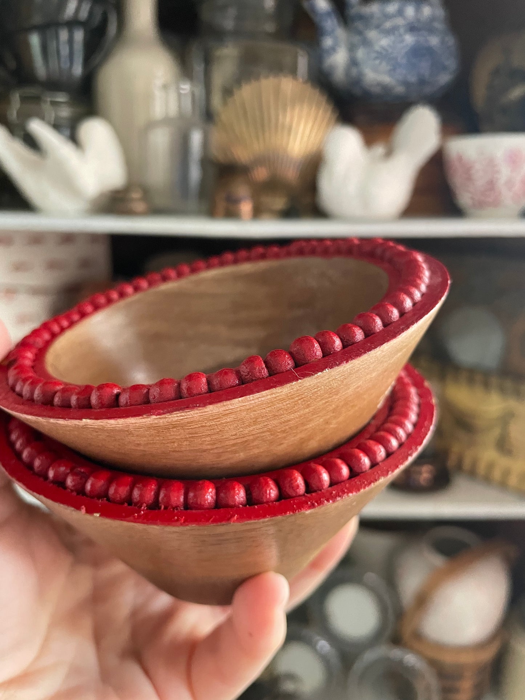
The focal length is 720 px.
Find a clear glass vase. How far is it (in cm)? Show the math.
Pixel: (178, 159)
Edge pixels: (176, 212), (181, 82)
Size in the image = √((181 − 176)² + (212 − 82)²) = 130 px
Physical size ≈ 10.0 cm
Depth = focal length × physical size ÷ size in the image = 720 × 10.0 ÷ 130 = 55.4 cm
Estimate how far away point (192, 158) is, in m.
0.553
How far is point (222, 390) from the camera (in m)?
0.277
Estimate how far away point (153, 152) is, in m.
0.547
